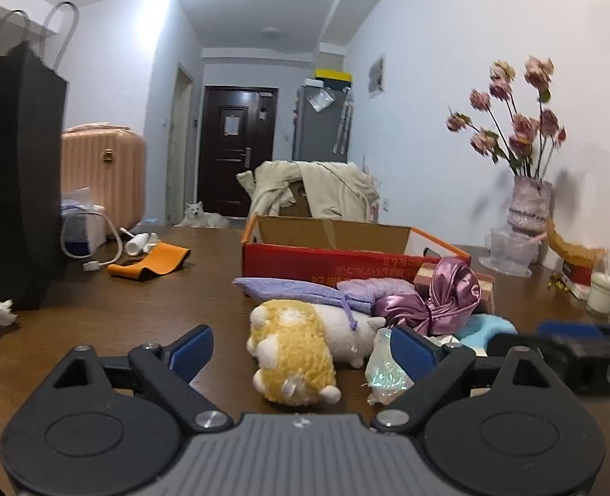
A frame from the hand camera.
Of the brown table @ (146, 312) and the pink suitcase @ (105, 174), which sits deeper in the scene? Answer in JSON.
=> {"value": "pink suitcase"}
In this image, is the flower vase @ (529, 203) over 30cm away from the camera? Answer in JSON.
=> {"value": true}
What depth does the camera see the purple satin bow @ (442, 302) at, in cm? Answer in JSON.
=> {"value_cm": 27.8}
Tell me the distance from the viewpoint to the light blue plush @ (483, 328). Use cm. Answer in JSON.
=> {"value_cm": 27.3}
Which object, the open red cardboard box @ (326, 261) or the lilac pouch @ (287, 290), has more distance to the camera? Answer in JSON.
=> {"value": "open red cardboard box"}
